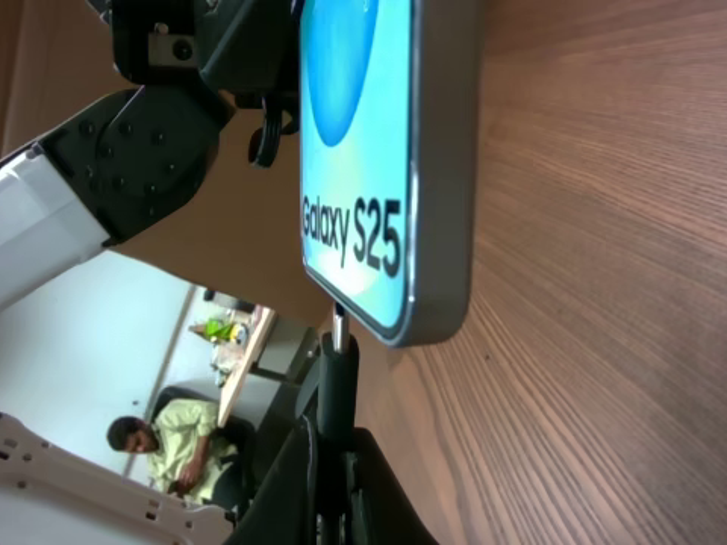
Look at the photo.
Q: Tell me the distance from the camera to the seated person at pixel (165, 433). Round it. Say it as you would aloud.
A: Two hundred twenty-nine centimetres
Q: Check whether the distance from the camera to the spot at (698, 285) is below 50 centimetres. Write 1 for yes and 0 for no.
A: 1
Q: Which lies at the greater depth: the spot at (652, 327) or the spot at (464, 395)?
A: The spot at (464, 395)
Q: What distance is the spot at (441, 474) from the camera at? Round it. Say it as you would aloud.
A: Forty-two centimetres
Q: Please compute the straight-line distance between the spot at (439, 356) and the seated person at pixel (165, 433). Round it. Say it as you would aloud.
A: Two hundred eighteen centimetres
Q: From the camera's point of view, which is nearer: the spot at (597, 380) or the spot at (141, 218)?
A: The spot at (141, 218)
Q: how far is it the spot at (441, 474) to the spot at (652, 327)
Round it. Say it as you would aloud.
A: Twenty-two centimetres
